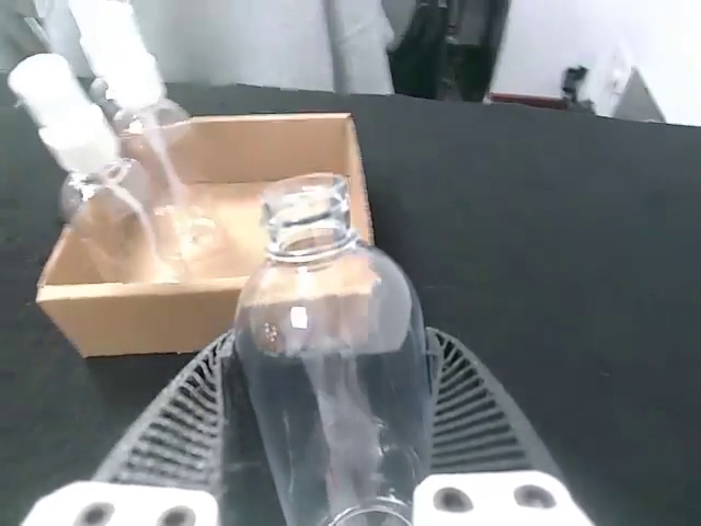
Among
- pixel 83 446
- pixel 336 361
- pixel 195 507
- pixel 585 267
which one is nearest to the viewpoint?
pixel 195 507

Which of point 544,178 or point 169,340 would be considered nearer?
point 169,340

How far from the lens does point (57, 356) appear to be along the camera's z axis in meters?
0.264

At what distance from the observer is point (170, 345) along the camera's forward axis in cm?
25.6

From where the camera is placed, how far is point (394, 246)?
1.004 feet

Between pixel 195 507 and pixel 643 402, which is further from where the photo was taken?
pixel 643 402

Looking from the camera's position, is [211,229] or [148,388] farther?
[211,229]

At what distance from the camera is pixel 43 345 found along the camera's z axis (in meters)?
0.269

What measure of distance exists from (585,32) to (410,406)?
1407mm

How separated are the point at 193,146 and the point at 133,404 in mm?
174

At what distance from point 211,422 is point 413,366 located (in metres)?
0.044

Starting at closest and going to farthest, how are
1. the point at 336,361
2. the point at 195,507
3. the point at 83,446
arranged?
the point at 195,507 < the point at 336,361 < the point at 83,446

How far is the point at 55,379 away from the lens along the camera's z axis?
254 millimetres

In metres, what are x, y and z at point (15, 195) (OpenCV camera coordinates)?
(-0.234, -0.045, 0.355)

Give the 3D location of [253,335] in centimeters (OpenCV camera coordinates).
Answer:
(-2.0, 1.7, 10.8)

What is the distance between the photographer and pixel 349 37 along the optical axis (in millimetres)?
606

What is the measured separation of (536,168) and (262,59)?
368mm

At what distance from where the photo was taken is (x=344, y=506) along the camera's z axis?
11.3cm

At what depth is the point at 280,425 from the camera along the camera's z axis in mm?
111

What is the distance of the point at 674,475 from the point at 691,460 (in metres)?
0.012

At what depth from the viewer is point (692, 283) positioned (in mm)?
277

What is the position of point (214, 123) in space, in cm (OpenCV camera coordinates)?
(-8.5, -8.8, 32.5)

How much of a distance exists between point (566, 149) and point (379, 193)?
14.3cm
